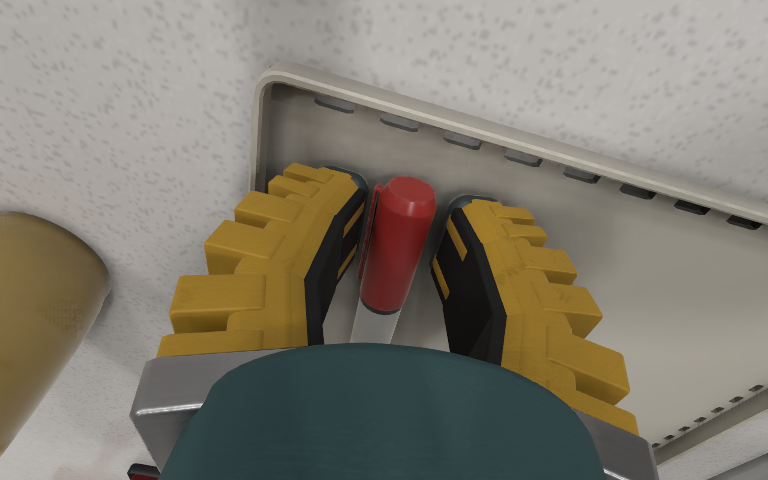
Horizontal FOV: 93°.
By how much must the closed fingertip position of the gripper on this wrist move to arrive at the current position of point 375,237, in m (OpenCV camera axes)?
(-0.008, -0.001, -0.001)

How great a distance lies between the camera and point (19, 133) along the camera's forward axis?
123 millimetres

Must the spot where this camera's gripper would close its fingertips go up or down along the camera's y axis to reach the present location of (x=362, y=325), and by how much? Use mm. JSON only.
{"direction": "down", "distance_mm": 33}

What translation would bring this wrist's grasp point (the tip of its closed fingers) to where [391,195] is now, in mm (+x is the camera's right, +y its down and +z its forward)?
(-3, -13, -12)

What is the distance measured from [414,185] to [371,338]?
0.215ft

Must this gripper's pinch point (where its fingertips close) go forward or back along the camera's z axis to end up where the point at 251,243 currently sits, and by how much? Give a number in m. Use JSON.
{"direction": "back", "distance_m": 0.039}

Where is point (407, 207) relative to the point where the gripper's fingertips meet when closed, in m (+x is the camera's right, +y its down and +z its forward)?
(0.001, -0.009, -0.013)

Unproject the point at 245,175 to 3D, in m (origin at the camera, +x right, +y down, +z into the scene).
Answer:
(-0.048, -0.022, 0.127)

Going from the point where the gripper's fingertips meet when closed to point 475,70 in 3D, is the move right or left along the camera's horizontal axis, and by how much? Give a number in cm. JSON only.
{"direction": "right", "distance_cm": 2.0}

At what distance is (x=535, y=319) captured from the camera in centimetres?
7.8

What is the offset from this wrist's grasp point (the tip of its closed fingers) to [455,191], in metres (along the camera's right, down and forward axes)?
(0.018, -0.016, 0.003)

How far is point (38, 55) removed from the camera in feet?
0.350

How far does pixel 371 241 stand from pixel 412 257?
0.048ft

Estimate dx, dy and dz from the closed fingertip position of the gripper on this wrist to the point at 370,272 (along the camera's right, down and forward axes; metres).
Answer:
(-0.010, 0.011, 0.007)

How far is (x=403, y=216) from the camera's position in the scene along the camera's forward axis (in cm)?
10.6

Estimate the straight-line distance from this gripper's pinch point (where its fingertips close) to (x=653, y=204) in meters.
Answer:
0.083

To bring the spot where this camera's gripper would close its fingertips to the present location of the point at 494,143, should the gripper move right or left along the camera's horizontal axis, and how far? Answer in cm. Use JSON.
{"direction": "right", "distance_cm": 2.5}

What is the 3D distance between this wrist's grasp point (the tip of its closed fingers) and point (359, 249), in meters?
0.026

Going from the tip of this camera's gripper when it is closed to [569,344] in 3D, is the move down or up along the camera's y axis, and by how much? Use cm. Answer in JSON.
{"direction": "down", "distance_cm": 2.1}

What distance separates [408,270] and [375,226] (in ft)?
0.062
